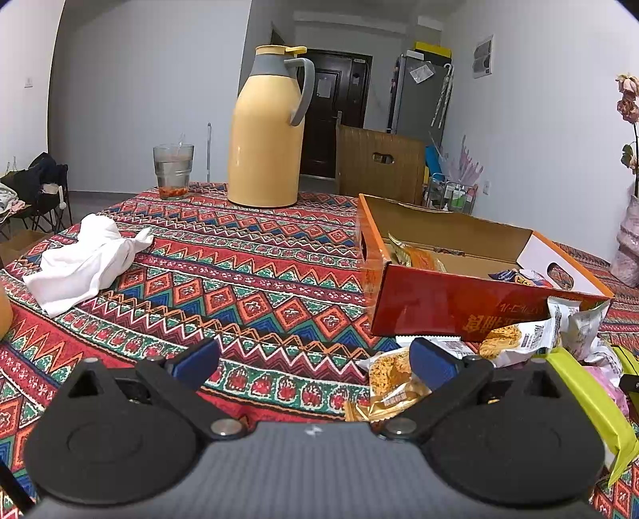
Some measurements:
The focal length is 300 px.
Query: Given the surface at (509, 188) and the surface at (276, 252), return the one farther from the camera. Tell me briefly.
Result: Farther: the surface at (509, 188)
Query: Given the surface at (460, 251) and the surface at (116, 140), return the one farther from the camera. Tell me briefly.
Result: Farther: the surface at (116, 140)
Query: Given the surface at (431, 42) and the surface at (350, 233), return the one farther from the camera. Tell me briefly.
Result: Farther: the surface at (431, 42)
